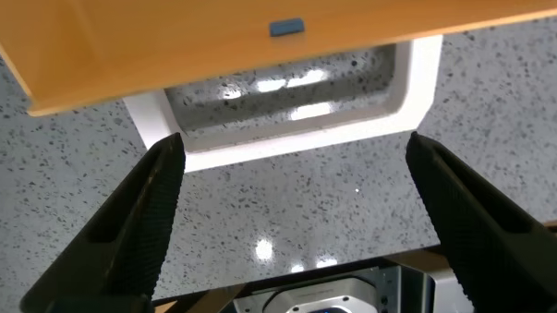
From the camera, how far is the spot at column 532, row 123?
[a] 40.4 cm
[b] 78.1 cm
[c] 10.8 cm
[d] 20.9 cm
[d]
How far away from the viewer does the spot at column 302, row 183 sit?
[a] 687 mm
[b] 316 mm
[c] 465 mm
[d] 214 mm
[d]
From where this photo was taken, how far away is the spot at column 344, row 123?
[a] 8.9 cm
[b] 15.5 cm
[b]
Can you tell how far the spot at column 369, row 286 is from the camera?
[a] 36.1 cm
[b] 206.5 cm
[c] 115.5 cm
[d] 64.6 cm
[a]
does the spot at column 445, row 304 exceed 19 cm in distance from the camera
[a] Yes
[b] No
[a]
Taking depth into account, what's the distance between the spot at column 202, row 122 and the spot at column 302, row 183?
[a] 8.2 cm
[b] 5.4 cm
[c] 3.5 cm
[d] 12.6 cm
[a]
